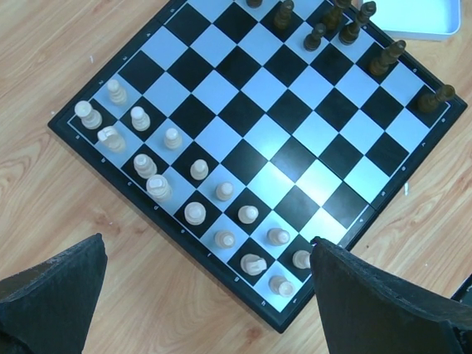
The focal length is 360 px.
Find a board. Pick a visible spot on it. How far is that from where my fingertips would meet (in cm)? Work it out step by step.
Where the fingertips would meet: pixel (207, 244), depth ≈ 14.9 cm
Board: pixel (268, 137), depth ≈ 32.9 cm
Ahead = object depth − fingertip depth = 32.9 − 14.9 = 18.0 cm
Right of the fingertips ≈ 5.4 cm
Down from the fingertips ≈ -7.7 cm
Straight-line distance = √(ahead² + right² + down²) = √(18.0² + 5.4² + (-7.7)²) = 20.3 cm
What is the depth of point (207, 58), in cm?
33.4
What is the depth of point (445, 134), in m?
0.36
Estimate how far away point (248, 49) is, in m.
0.34
